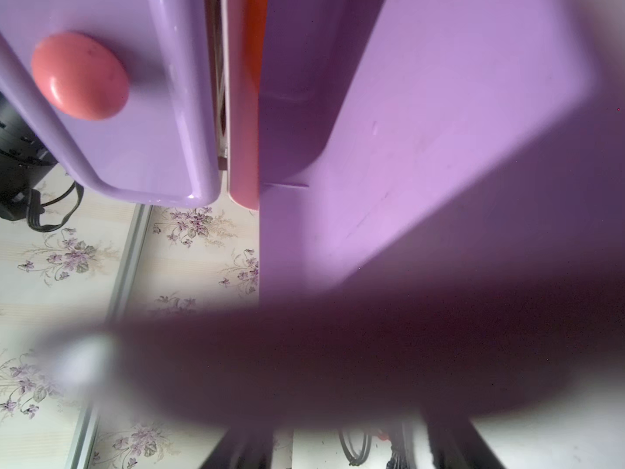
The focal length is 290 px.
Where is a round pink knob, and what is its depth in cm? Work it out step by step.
Pixel: (79, 74)
Endpoints: (58, 109), (101, 44)
Span in pixels = sqrt((101 - 58)^2 + (109 - 44)^2) = 78 px
Real span: about 2.3 cm
Depth = focal length * real span / span in pixels = 290 * 2.3 / 78 = 8.6 cm
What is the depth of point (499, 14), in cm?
6.6
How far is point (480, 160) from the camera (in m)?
0.072
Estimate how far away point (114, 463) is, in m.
0.563
